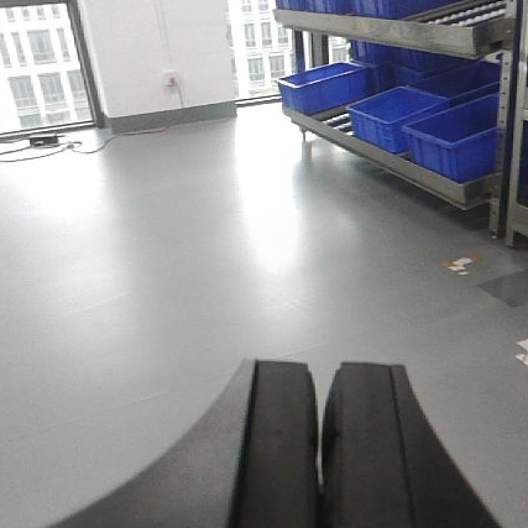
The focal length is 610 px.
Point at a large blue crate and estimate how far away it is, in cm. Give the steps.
Location: (325, 87)
Opposite edges: (282, 99), (371, 74)
Size in the image = √((371 − 282)² + (99 − 74)²) = 92 px
Physical size ≈ 49.3 cm
Depth = focal length × physical size ÷ size in the image = 610 × 49.3 ÷ 92 = 326.9 cm
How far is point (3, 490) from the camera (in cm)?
130.2
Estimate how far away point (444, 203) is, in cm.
252.0
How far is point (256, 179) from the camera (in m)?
2.981
